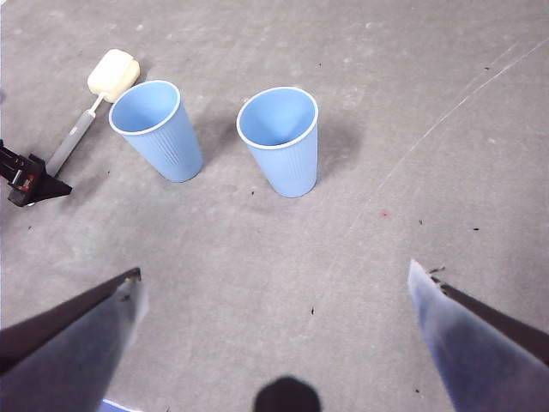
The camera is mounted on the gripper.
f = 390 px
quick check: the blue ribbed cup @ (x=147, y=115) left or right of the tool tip left
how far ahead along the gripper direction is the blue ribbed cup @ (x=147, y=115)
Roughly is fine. approximately 36 centimetres
